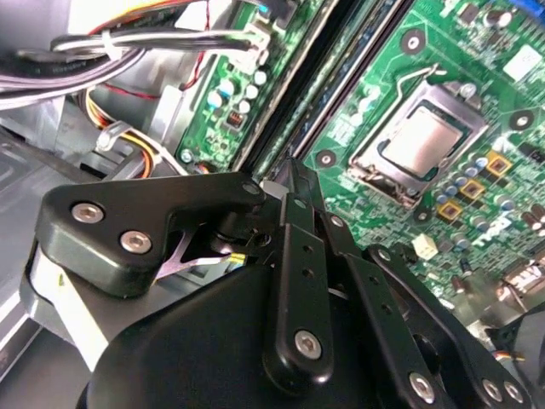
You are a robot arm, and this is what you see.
required jaw opening for the square processor socket @ (x=413, y=146): 66 millimetres
viewer distance to the square processor socket @ (x=413, y=146): 187 millimetres
depth of the green motherboard @ (x=247, y=84): 178 millimetres
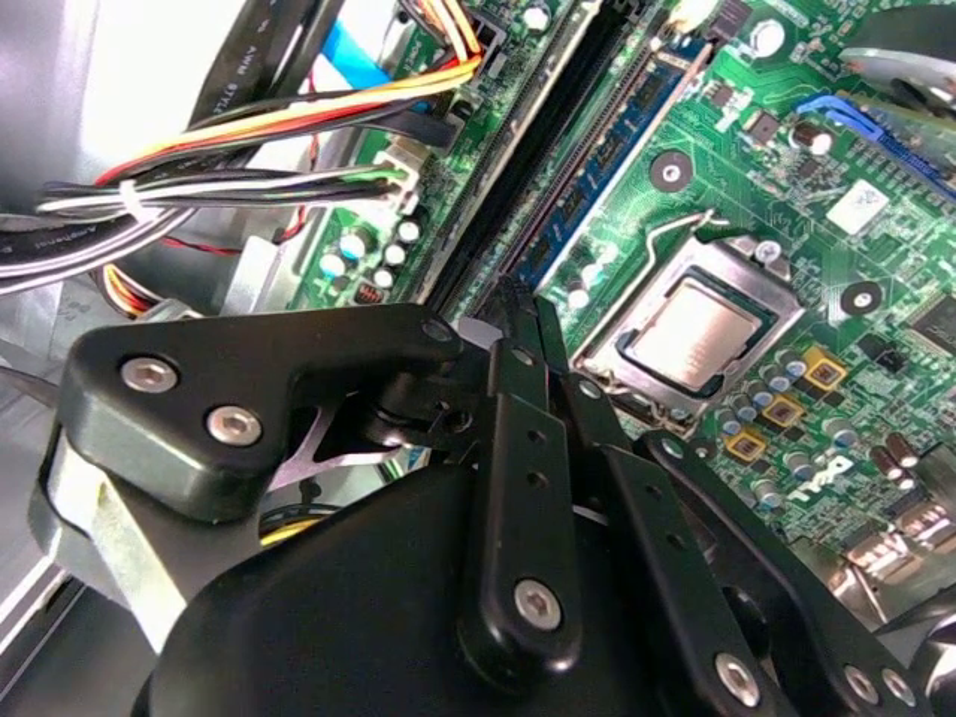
viewer distance to the square processor socket @ (x=698, y=332): 187 millimetres
depth of the green motherboard @ (x=722, y=171): 166 millimetres
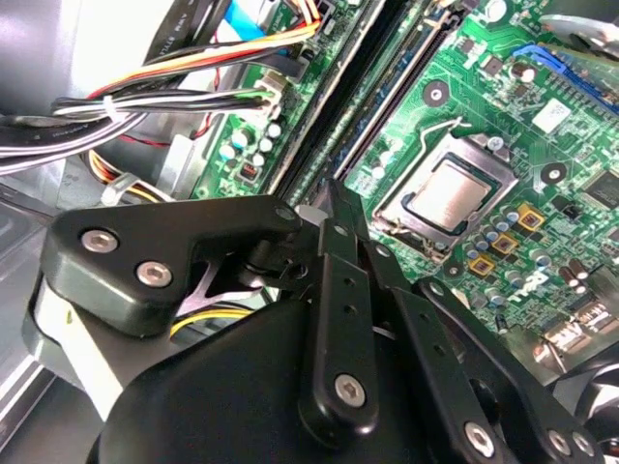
viewer distance to the blue strip @ (x=237, y=18): 133 millimetres
depth of the processor socket @ (x=439, y=200): 199 millimetres
